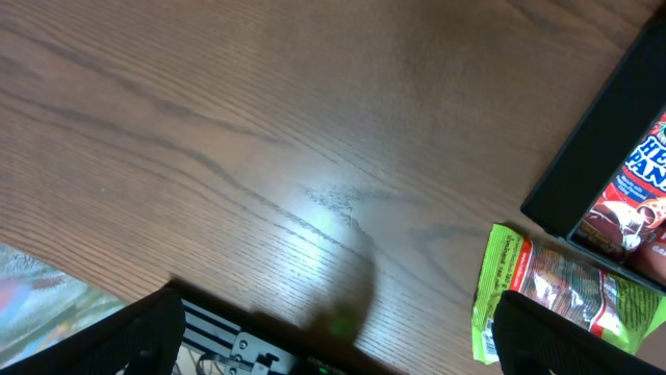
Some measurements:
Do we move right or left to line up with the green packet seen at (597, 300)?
right
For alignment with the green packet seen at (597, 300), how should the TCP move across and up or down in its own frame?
23.0 centimetres right, then 14.5 centimetres down
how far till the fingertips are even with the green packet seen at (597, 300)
14.9 centimetres
